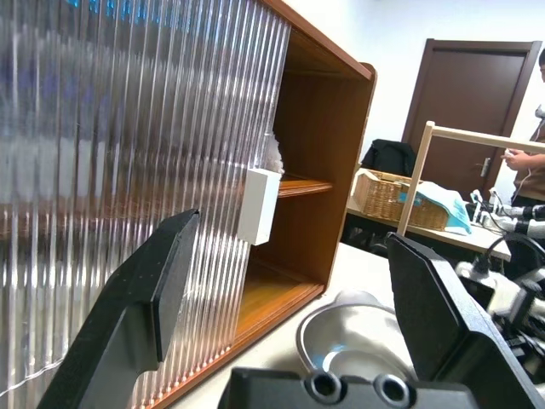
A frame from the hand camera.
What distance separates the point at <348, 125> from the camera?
450 mm
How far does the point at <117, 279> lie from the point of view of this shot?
76 mm
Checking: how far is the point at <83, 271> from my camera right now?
175 mm
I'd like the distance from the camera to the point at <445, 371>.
79 mm
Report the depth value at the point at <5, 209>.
139 mm
